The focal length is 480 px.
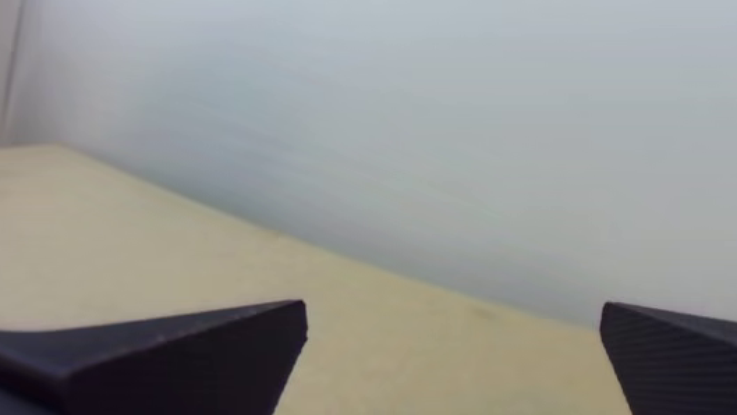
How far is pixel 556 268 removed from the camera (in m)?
0.572

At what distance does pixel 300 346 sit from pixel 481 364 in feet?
1.081

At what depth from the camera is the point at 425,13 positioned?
0.580m

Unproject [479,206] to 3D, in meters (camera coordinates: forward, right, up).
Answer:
(0.596, 0.141, 0.001)

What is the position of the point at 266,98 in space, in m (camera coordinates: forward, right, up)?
(0.681, -0.153, 0.157)

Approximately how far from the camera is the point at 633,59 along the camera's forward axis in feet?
1.630

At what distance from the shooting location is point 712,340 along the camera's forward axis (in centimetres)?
5.7

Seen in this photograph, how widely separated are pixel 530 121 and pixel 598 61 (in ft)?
0.377

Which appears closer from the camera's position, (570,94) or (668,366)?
(668,366)

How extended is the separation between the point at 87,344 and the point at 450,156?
1.861ft

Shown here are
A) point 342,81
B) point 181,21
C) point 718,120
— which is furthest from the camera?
point 181,21

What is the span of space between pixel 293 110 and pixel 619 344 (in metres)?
0.623

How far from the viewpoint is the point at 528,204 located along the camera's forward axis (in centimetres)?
57.3

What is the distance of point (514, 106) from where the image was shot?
0.559 m

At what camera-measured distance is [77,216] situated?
53.2cm

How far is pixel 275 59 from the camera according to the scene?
668 mm

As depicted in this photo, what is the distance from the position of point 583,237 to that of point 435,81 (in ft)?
0.896

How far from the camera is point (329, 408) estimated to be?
0.309 metres

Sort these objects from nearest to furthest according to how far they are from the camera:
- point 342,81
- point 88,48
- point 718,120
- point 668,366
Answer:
point 668,366, point 718,120, point 342,81, point 88,48

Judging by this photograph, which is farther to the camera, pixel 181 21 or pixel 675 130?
pixel 181 21

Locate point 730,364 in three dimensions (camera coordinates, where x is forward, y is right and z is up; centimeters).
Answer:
(5.2, 5.1, -2.4)

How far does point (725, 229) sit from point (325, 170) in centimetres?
54.5

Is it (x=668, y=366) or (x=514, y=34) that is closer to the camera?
(x=668, y=366)
